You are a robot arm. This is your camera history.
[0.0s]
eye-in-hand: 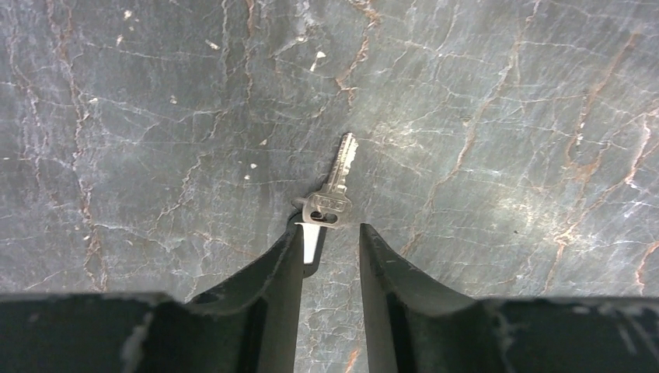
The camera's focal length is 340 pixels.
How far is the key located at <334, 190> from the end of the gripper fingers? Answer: 1.1 in.
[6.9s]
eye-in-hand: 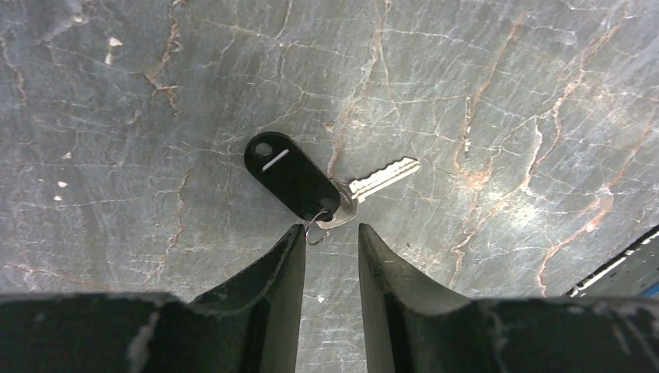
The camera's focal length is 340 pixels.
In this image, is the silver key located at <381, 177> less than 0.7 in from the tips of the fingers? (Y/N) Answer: N.
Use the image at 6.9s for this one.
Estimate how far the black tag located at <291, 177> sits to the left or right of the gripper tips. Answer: 0.6 in to the left.
